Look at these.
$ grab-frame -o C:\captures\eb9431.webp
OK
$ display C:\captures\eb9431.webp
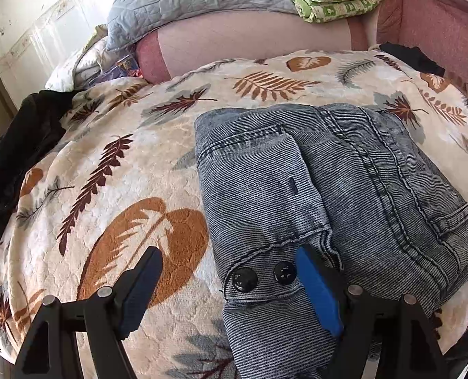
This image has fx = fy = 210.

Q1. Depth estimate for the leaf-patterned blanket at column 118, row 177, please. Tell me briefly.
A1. Roughly 24.5 cm from the viewpoint.

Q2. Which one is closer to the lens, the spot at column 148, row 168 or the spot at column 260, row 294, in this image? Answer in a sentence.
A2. The spot at column 260, row 294 is the nearer one.

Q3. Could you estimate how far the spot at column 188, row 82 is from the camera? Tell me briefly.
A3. Roughly 43.8 cm.

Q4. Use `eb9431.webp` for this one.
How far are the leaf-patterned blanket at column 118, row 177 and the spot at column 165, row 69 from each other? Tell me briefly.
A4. Approximately 44.5 cm.

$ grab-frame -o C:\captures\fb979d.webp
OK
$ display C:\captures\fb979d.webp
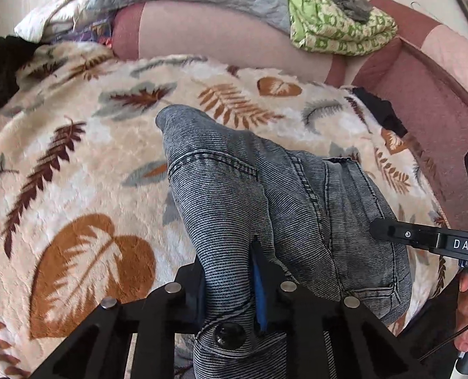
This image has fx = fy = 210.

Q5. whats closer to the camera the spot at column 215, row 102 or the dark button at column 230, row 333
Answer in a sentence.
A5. It looks like the dark button at column 230, row 333 is nearer.

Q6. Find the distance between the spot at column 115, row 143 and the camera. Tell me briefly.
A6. Estimated at 24.4 cm.

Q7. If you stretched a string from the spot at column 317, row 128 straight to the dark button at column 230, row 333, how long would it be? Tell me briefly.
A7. 39.9 cm

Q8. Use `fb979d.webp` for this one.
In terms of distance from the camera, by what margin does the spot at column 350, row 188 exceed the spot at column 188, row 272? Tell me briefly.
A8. About 9.8 cm.

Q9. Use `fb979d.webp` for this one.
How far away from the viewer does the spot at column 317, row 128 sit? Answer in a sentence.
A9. It's about 38.8 cm away.

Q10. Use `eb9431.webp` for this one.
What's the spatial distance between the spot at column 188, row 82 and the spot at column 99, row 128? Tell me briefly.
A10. About 22.7 cm apart.

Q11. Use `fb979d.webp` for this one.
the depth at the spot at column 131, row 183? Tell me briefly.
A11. Somewhere near 21.5 cm.

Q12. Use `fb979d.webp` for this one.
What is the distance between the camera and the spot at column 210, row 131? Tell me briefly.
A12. Maybe 15.1 cm.

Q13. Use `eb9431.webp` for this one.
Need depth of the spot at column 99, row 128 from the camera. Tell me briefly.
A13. Approximately 34.6 cm.

